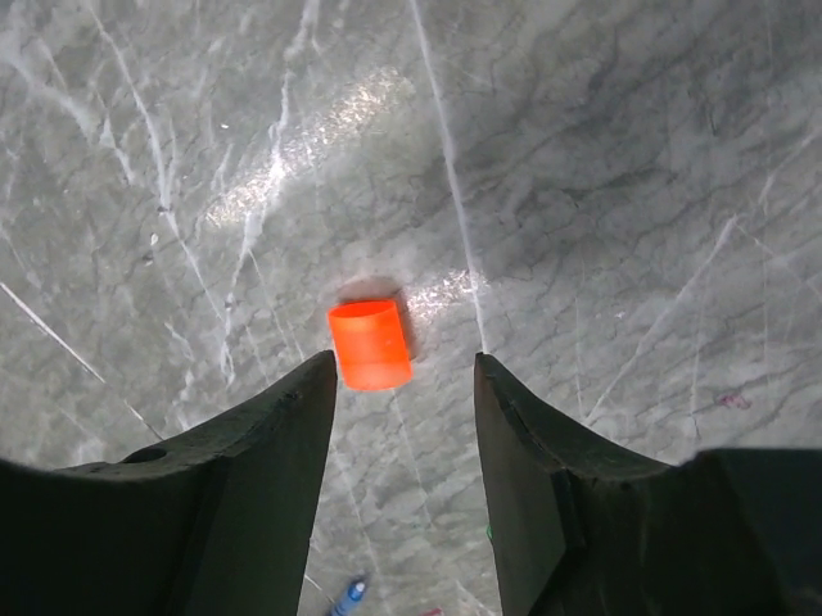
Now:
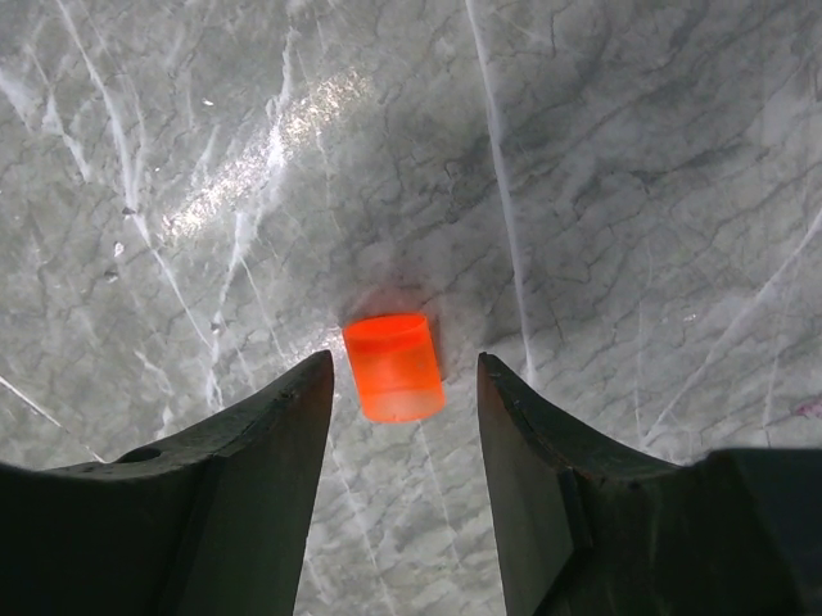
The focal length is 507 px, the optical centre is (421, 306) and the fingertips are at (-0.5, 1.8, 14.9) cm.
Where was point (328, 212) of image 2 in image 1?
[317, 215]
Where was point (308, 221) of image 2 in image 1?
[302, 222]
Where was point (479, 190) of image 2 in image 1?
[438, 201]
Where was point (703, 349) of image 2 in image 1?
[633, 342]
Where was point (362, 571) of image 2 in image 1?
[349, 524]
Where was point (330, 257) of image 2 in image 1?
[319, 251]
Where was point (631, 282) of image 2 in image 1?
[567, 282]
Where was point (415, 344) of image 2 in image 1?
[387, 326]
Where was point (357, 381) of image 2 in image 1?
[339, 354]
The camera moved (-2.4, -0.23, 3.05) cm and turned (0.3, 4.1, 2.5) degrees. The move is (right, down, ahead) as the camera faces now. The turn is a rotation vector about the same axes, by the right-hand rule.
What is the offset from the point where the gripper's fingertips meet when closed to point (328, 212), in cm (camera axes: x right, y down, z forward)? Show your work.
Match in image 1: (317, 215)
Lens distortion: small
Without the rotation = (317, 215) rotated by (-0.3, -4.1, -2.5) degrees = (275, 222)
Shift in x = 275 - 328 = -53 px
Pixels from centre = 275 - 421 = -146 px
Depth = (focal length * move right - pixels from centre * move ahead) / shift = (507 * (-2.4) - (-146) * 3.05) / (-53) = (-1216.8 - (-445.3)) / (-53) = -771.5 / (-53) = 14.6 cm
Right of the camera = (x - centre x) * depth / focal length = (328 - 421) * 14.6 / 507 = -2.7 cm
Down from the camera = (y - centre y) * depth / focal length = (212 - 306) * 14.6 / 507 = -2.7 cm
Offset = (right, down, depth) - fingertips = (-2.7, -2.7, 14.6) - (-0.5, 1.8, 14.9) = (-2.2, -4.5, -0.3) cm
Between the fingers? no
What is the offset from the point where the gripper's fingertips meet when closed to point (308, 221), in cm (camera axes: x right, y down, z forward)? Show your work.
Match in image 1: (302, 222)
Lens distortion: small
Without the rotation = (302, 222) rotated by (-0.3, -4.1, -2.5) degrees = (260, 229)
Shift in x = 260 - 308 = -48 px
Pixels from centre = 260 - 421 = -161 px
Depth = (focal length * move right - pixels from centre * move ahead) / shift = (507 * (-2.4) - (-161) * 3.05) / (-48) = (-1216.8 - (-491.05)) / (-48) = -725.75 / (-48) = 15.1 cm
Right of the camera = (x - centre x) * depth / focal length = (308 - 421) * 15.1 / 507 = -3.4 cm
Down from the camera = (y - centre y) * depth / focal length = (221 - 306) * 15.1 / 507 = -2.5 cm
Offset = (right, down, depth) - fingertips = (-3.4, -2.5, 15.1) - (-0.5, 1.8, 14.9) = (-2.9, -4.3, 0.2) cm
Between the fingers? no
